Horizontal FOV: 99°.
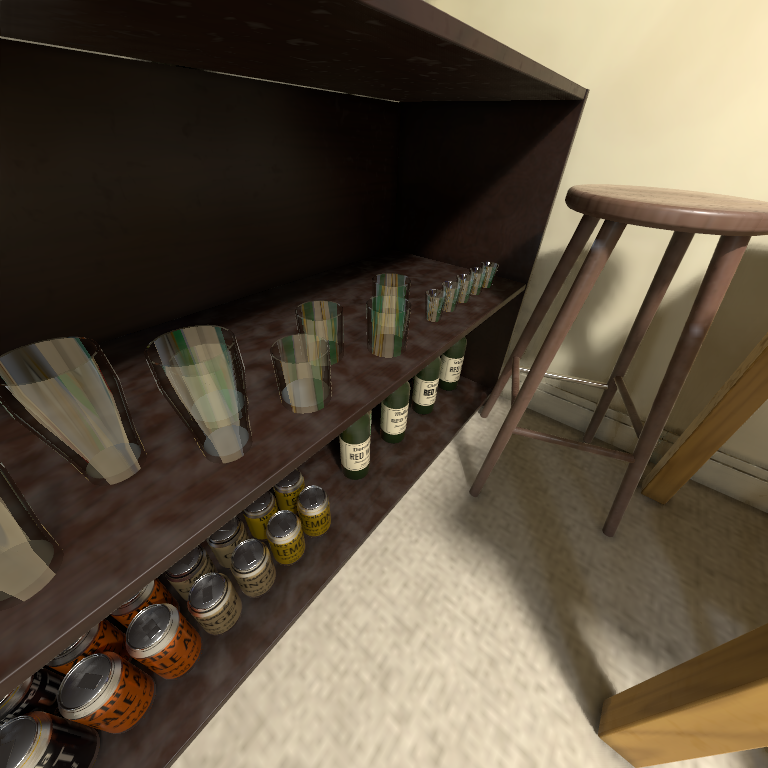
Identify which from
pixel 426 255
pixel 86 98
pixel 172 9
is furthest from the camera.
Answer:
pixel 426 255

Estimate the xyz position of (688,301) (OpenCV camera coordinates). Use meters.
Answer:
(0.776, -0.210, 0.833)

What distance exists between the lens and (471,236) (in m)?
0.981

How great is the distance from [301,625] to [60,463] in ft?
1.753

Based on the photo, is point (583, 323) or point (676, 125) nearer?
point (676, 125)

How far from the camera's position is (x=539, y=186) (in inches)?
32.28

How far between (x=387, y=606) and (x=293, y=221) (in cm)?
91.8

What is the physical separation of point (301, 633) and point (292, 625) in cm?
7.4

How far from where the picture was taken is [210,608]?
0.517 m

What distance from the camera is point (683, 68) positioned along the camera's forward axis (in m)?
0.674

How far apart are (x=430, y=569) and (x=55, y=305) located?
0.886 meters

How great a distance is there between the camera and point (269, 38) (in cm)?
35.0

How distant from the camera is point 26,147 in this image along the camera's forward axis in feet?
1.466

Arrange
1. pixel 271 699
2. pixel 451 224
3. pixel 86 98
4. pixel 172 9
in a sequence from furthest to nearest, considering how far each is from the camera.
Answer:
pixel 451 224 → pixel 271 699 → pixel 86 98 → pixel 172 9

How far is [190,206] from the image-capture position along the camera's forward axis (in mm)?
627

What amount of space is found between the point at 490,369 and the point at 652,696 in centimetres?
84.4

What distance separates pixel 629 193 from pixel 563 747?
0.977m

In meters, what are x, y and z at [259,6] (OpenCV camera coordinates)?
(-0.099, -0.300, 0.260)

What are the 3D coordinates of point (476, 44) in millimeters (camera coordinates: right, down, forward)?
(102, -375, 362)

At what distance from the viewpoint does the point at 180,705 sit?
507 mm

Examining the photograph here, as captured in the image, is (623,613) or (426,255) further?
(426,255)

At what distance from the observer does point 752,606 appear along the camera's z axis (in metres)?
0.731

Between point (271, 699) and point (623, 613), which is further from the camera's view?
point (623, 613)
